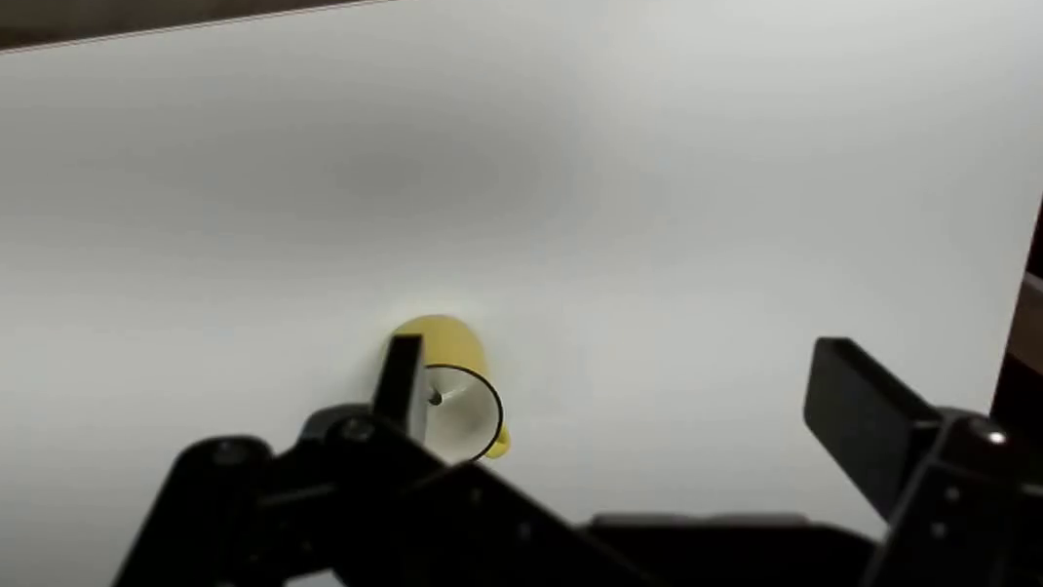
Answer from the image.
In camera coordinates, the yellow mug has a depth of 59 cm.
